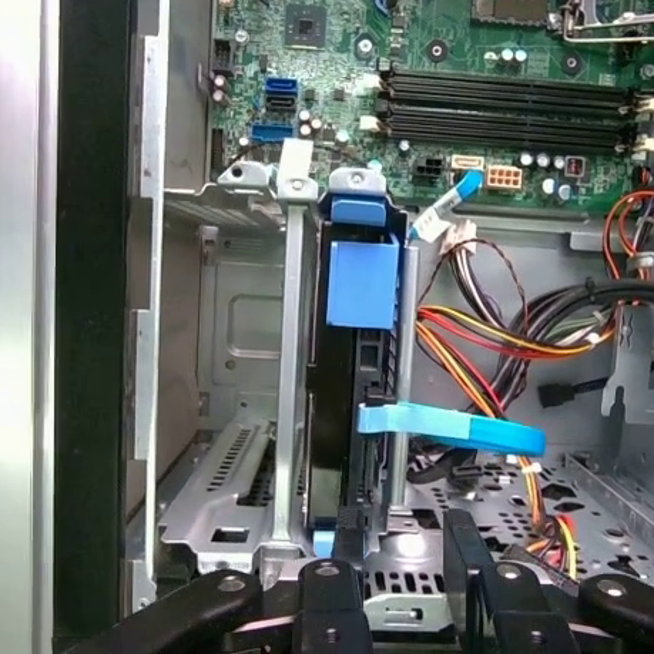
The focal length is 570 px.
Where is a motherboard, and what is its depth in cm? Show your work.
Pixel: (418, 76)
Edge pixels: (212, 72), (643, 95)
Size in the image = √((643 - 212)² + (95 - 72)²) = 432 px
Actual size ≈ 23.1 cm
Depth = focal length · actual size / size in the image = 570 · 23.1 / 432 = 30.5 cm
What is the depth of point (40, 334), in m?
0.328
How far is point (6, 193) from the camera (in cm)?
31.9
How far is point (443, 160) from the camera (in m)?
0.310
